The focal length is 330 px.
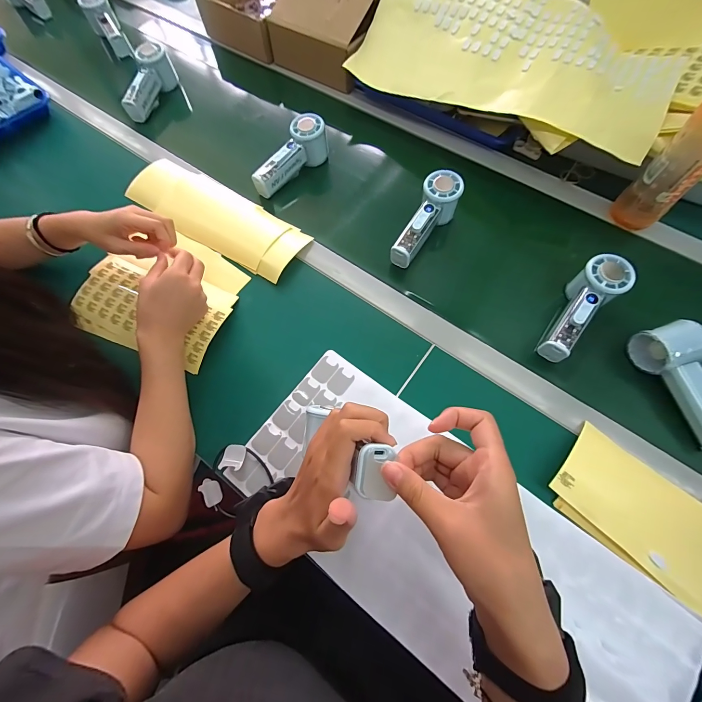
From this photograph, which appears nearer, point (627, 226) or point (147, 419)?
point (147, 419)

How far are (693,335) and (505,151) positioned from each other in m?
0.42

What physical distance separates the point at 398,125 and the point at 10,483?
784 mm

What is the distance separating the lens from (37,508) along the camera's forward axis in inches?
9.83

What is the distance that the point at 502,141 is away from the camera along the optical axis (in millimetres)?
563

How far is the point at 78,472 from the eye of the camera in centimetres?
28.5

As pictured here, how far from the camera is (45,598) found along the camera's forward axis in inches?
26.70

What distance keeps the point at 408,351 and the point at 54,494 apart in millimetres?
384

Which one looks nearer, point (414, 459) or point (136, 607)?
point (414, 459)

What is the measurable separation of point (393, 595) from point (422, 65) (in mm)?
754

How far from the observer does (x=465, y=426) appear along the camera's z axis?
24.0cm

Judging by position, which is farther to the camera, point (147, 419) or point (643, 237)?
point (643, 237)

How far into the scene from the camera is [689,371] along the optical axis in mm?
393

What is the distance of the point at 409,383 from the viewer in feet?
1.42

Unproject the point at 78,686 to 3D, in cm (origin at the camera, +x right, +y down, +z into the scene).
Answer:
(-16.9, 20.8, 20.4)

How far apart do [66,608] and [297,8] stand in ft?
4.19

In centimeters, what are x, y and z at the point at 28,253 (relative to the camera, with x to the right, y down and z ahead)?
(-48.8, -14.7, 49.5)

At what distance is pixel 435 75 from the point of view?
1.752 feet

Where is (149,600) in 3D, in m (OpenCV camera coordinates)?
(-0.185, 0.229, 0.301)

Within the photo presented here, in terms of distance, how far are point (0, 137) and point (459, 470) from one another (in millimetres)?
931

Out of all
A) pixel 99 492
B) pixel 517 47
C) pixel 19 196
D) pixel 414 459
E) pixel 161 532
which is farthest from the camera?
pixel 19 196

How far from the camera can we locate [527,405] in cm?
40.8

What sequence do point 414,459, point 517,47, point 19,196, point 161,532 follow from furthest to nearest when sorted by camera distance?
point 19,196, point 517,47, point 161,532, point 414,459
